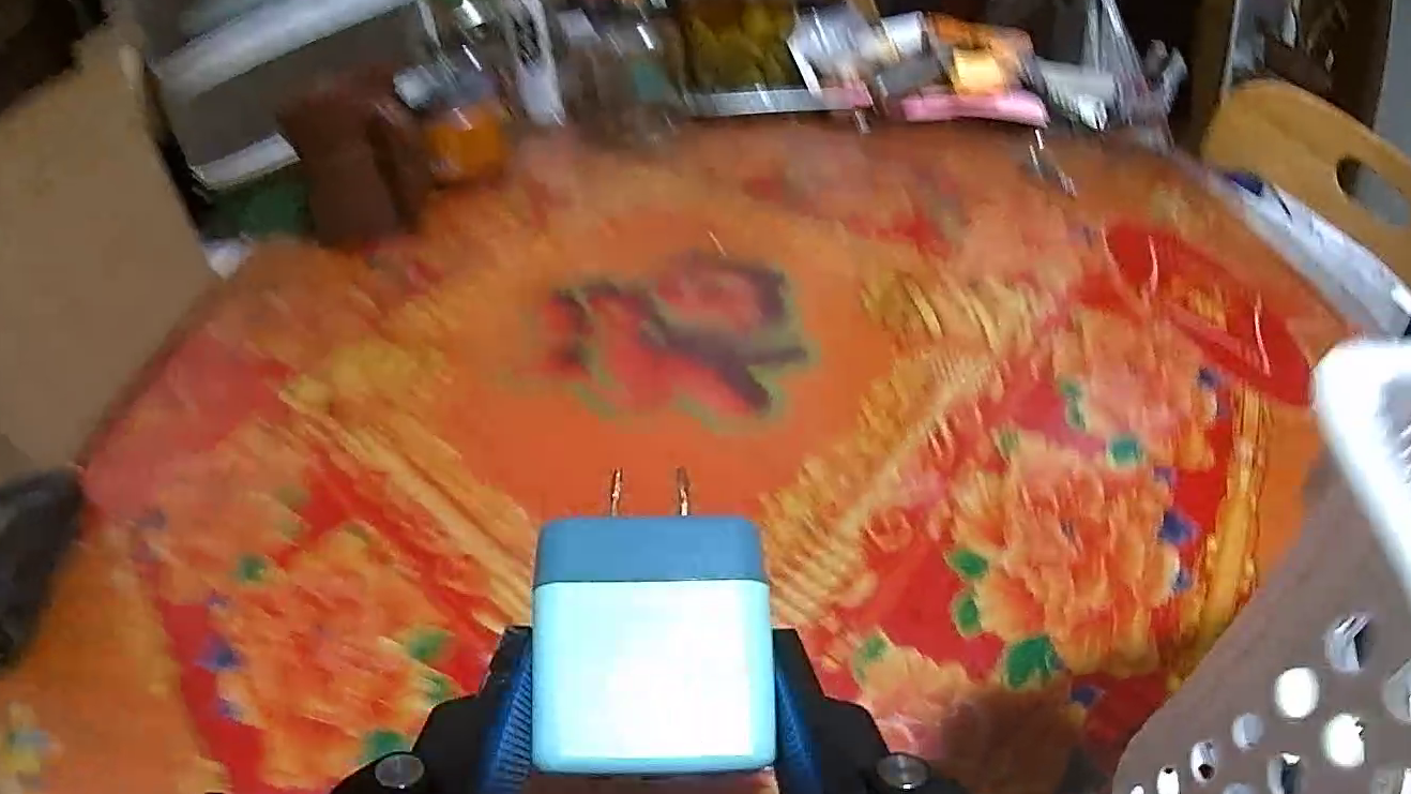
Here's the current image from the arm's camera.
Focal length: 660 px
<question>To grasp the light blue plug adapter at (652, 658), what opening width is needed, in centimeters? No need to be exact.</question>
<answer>Approx. 4 cm.</answer>
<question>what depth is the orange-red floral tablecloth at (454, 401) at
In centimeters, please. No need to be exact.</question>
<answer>Approx. 27 cm.</answer>
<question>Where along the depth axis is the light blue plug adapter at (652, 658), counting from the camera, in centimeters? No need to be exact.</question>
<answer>Approx. 10 cm.</answer>
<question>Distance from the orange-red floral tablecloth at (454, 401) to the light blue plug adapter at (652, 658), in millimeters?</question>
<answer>Approx. 200 mm.</answer>
